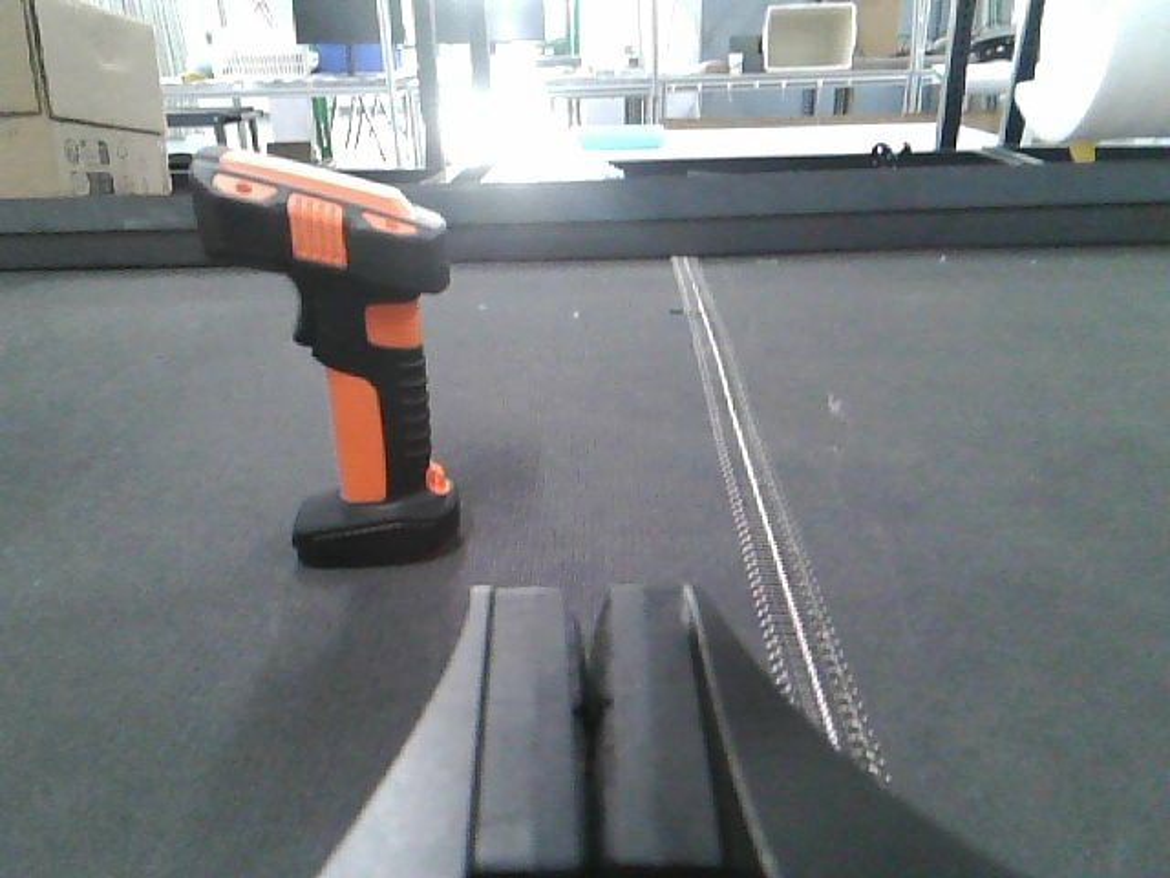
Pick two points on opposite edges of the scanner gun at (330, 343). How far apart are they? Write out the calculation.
Actual span ≈ 17.8 cm
Endpoints: (315, 167), (349, 566)
Span in pixels = √((349 - 315)² + (566 - 167)²) = 400 px
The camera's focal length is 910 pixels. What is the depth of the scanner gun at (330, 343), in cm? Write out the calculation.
Distance = focal length · actual span / span in pixels = 910 · 17.8 / 400 = 40.5 cm
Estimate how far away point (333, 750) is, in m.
0.317
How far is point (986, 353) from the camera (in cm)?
67.1
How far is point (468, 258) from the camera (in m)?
0.997
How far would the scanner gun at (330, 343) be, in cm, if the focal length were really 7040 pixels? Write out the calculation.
Distance = focal length · actual span / span in pixels = 7040 · 17.8 / 400 = 313.3 cm
